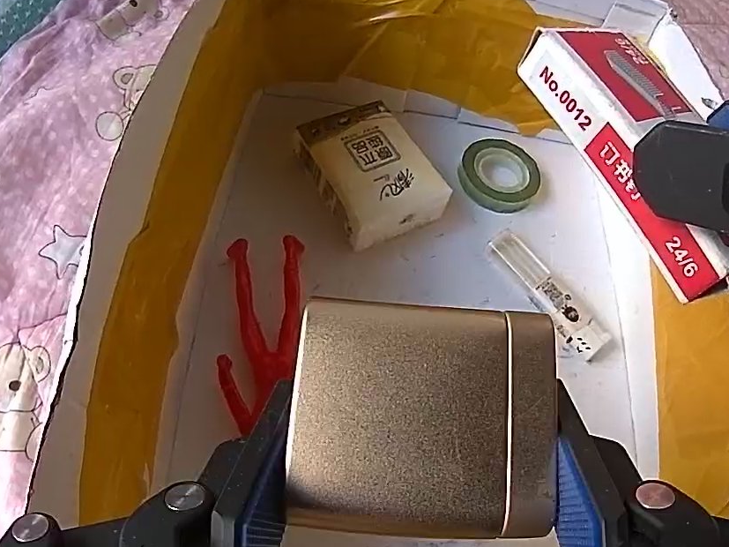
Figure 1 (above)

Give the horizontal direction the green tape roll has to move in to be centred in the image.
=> Left
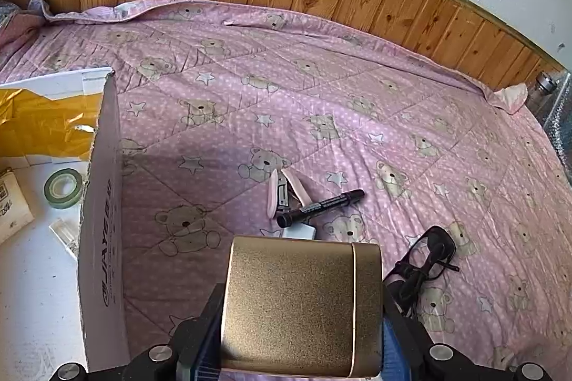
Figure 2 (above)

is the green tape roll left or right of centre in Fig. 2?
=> Left
